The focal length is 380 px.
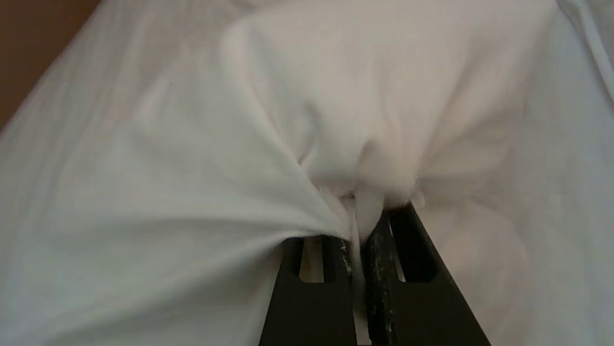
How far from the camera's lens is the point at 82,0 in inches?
103.31

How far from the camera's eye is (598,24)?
446 mm

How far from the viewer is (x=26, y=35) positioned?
228.8 centimetres

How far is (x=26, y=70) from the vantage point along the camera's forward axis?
2.26 meters
